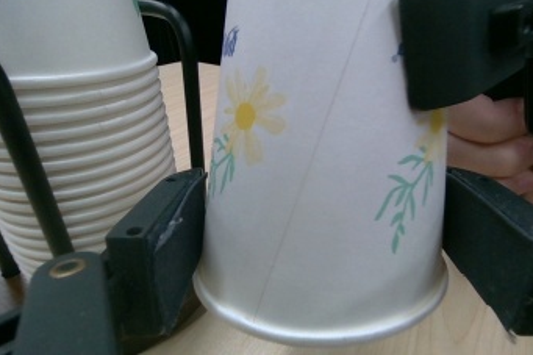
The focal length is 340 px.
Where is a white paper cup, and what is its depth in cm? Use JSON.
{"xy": [322, 274], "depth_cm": 6.7}
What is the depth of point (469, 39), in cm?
6.2
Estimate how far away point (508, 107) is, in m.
0.139
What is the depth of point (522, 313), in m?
0.063
